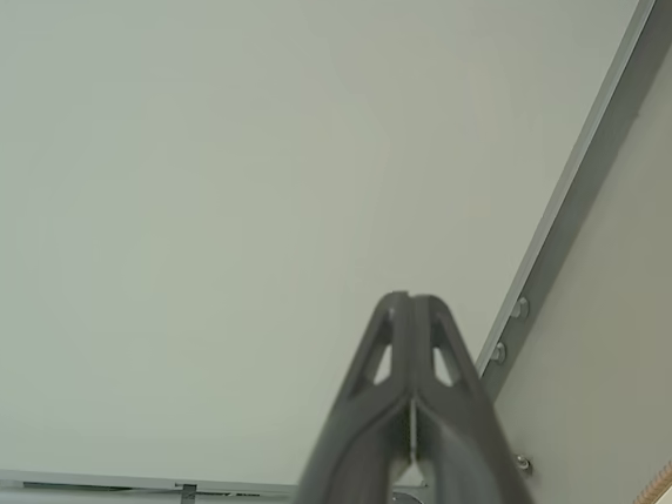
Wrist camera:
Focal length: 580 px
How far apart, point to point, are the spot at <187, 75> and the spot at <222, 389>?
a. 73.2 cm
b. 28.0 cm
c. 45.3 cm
c.
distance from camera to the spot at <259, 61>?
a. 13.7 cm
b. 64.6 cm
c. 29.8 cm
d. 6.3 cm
b.
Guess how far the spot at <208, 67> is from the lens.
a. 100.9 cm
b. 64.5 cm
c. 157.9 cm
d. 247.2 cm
b.
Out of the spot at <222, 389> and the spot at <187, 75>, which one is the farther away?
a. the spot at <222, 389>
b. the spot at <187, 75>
a.
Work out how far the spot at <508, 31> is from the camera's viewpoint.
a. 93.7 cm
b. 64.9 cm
b.
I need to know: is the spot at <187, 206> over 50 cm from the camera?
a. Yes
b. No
a.
